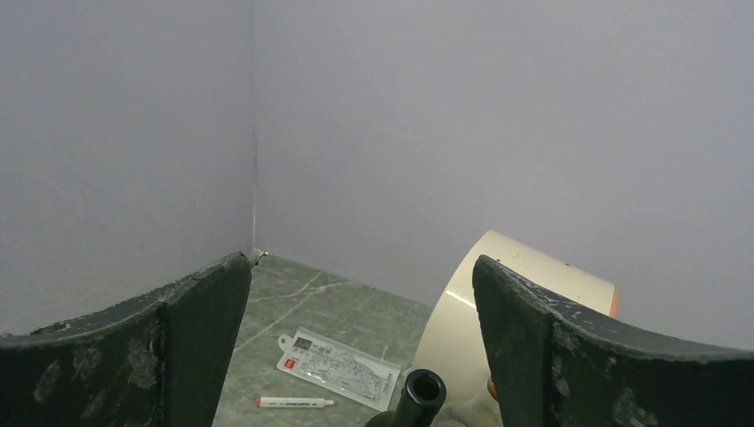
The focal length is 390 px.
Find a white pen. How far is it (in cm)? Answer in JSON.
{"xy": [296, 403], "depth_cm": 52.9}
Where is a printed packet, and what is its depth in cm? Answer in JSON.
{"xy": [338, 363], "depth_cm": 59.2}
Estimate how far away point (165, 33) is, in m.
0.412
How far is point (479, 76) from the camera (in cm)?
52.6
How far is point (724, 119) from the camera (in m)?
0.468
